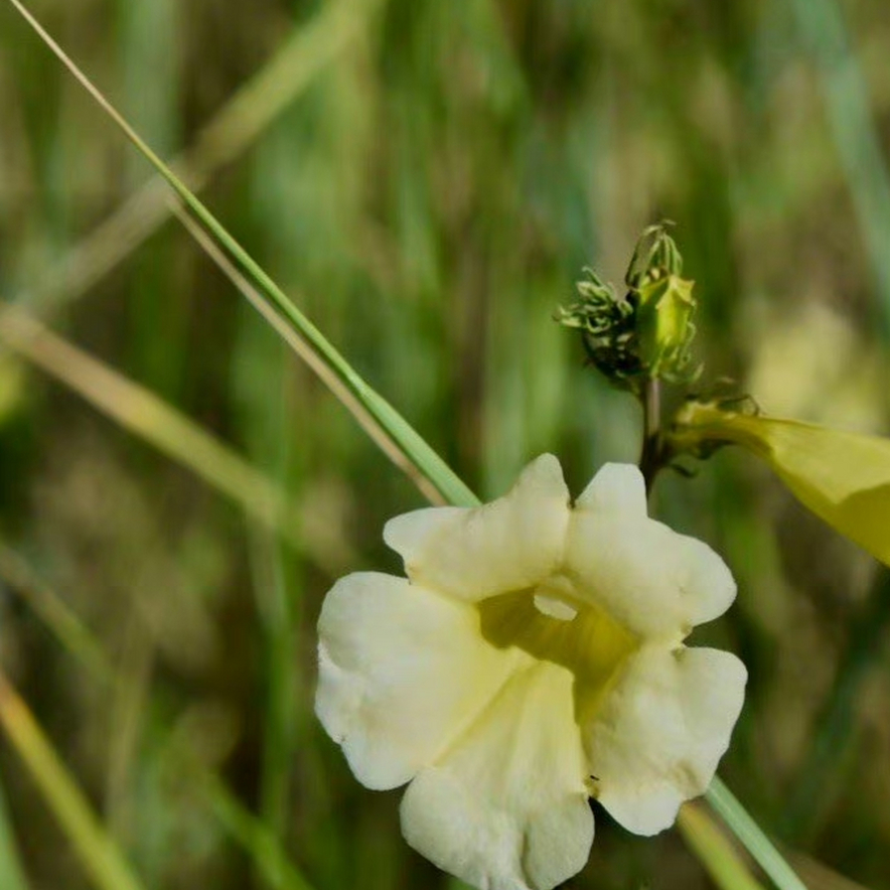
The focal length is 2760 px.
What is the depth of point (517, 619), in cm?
23.7
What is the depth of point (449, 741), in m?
0.221
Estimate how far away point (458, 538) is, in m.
0.215
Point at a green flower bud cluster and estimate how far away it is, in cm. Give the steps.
Position in the image: (639, 317)
Opposite edges: (628, 389), (656, 223)
Size in pixels = √((656 − 628)² + (389 − 223)²) = 168 px
Real size ≈ 1.4 cm
Depth = focal length × real size ÷ size in pixels = 2760 × 1.4 ÷ 168 = 23.0 cm
